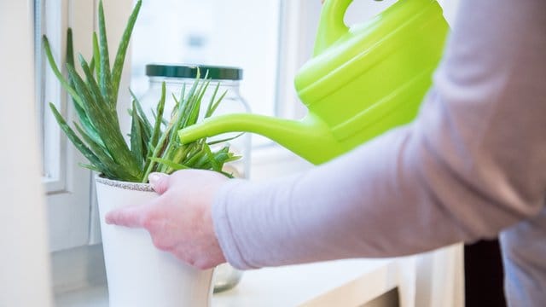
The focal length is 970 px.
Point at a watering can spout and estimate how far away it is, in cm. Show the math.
Pixel: (272, 130)
Edges: (180, 130), (337, 142)
Size in the image = √((337 − 180)² + (142 − 130)²) = 157 px
Physical size ≈ 16.3 cm
Depth = focal length × physical size ÷ size in the image = 970 × 16.3 ÷ 157 = 100.7 cm
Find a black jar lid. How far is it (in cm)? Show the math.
Pixel: (193, 71)
Edges: (146, 69), (241, 73)
Size in the image = √((241 − 146)² + (73 − 69)²) = 95 px
Physical size ≈ 11.0 cm
Depth = focal length × physical size ÷ size in the image = 970 × 11.0 ÷ 95 = 112.3 cm
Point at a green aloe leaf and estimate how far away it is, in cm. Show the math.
Pixel: (105, 126)
Edges: (66, 65), (136, 176)
Size in the image = √((136 − 66)² + (176 − 65)²) = 131 px
Physical size ≈ 13.5 cm
Depth = focal length × physical size ÷ size in the image = 970 × 13.5 ÷ 131 = 100.0 cm
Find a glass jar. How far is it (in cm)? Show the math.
Pixel: (225, 107)
Edges: (191, 66), (237, 282)
Size in the image = √((237 − 191)² + (282 − 66)²) = 221 px
Physical size ≈ 26.9 cm
Depth = focal length × physical size ÷ size in the image = 970 × 26.9 ÷ 221 = 118.1 cm
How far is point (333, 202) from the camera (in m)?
0.792
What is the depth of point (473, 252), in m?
1.469
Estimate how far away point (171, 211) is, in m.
0.907
